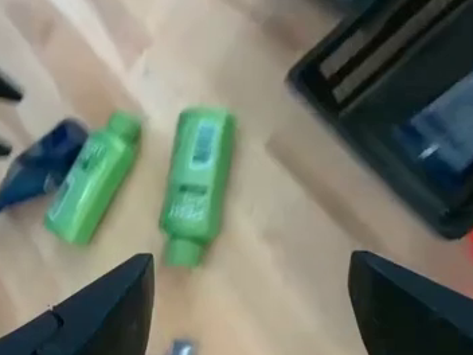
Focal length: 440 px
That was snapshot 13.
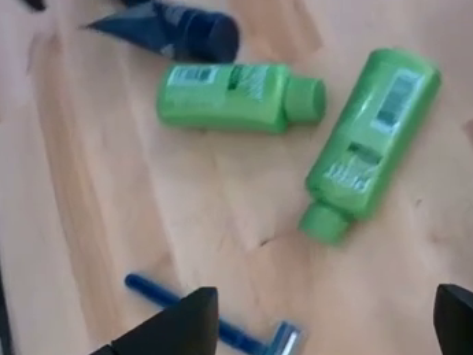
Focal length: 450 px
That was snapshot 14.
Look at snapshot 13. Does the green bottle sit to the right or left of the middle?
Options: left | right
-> left
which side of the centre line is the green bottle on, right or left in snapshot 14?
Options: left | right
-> right
